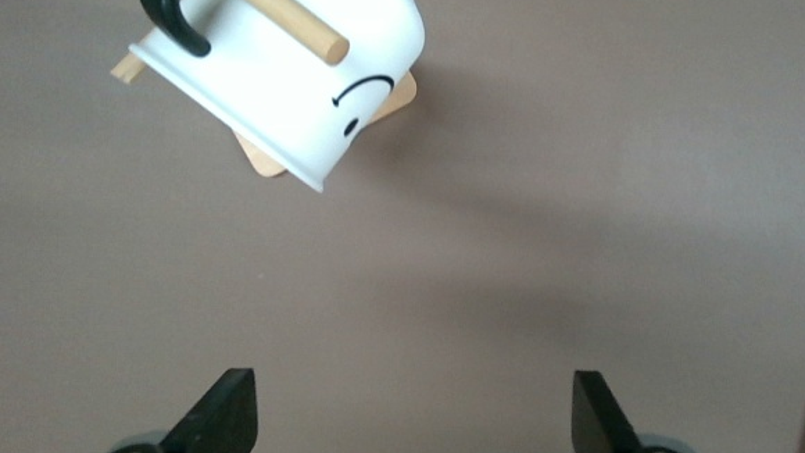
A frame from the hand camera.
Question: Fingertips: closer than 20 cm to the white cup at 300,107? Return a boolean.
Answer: true

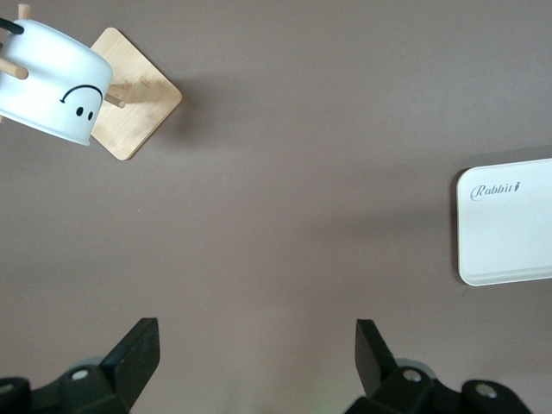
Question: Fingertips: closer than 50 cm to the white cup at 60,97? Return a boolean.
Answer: true

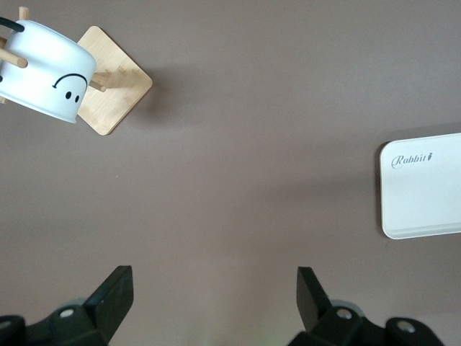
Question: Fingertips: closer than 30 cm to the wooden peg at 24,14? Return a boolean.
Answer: false

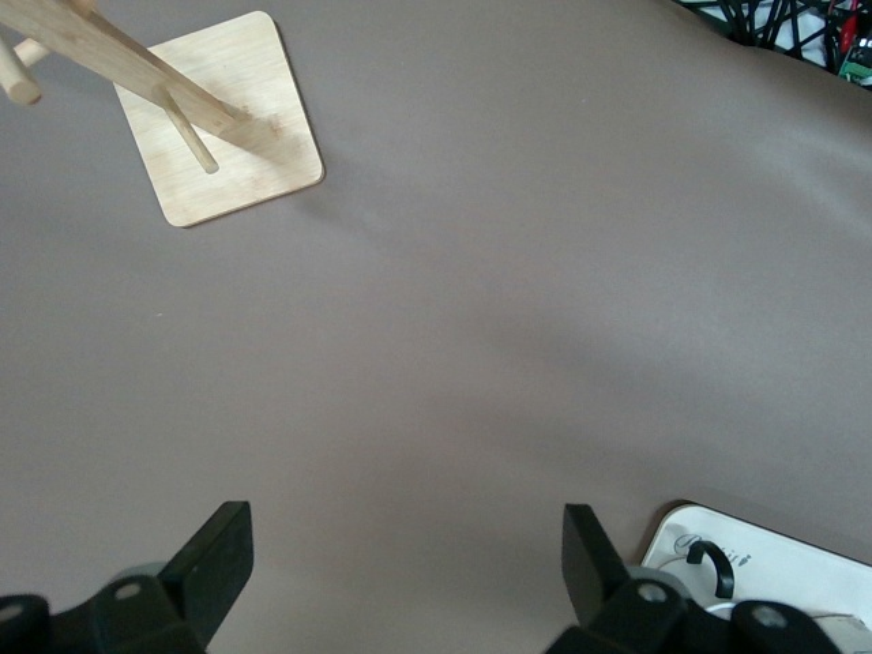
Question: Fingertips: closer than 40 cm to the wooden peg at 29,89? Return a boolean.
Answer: true

